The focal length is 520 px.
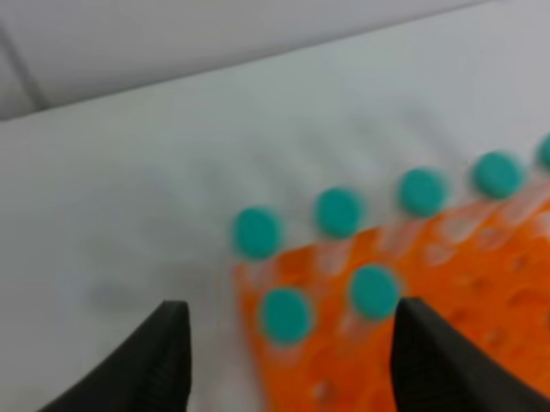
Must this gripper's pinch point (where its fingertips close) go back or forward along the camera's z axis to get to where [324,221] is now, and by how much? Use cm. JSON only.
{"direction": "forward", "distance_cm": 8.7}

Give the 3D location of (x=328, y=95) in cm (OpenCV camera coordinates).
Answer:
(3.7, -8.5, 39.4)

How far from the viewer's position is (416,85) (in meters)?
0.400

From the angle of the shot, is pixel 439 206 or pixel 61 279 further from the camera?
pixel 61 279

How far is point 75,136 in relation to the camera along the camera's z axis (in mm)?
363

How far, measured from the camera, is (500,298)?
0.885 ft

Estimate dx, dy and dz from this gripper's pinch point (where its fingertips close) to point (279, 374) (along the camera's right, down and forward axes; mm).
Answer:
(-3, 62, 165)

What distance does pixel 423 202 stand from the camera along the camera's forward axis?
219 millimetres

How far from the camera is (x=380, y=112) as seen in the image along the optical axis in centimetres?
38.7

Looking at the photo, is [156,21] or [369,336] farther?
[156,21]

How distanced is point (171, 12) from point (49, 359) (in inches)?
12.56

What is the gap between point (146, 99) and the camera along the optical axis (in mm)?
383

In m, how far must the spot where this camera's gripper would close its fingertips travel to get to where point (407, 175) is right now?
0.122

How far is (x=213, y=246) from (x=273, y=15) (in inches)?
7.37

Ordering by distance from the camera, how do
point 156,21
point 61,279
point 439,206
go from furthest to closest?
point 156,21
point 61,279
point 439,206

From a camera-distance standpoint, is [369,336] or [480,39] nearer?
[369,336]

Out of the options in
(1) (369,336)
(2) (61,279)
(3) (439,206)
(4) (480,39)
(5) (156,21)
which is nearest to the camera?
(3) (439,206)

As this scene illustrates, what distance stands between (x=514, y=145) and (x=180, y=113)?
24.1cm

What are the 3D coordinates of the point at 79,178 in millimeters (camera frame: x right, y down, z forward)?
(-132, -19, 347)

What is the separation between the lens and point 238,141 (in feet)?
1.212

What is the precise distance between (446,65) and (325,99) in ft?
0.334

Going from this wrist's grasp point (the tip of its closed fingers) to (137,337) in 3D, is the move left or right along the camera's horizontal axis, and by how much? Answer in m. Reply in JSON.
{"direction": "left", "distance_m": 0.032}

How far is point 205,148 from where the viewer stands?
1.196ft

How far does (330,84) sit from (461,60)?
0.107m

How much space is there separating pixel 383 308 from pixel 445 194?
0.059 meters

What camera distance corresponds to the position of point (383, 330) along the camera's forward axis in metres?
0.258

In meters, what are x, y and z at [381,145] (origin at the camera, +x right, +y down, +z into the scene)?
(0.073, -0.045, 0.373)
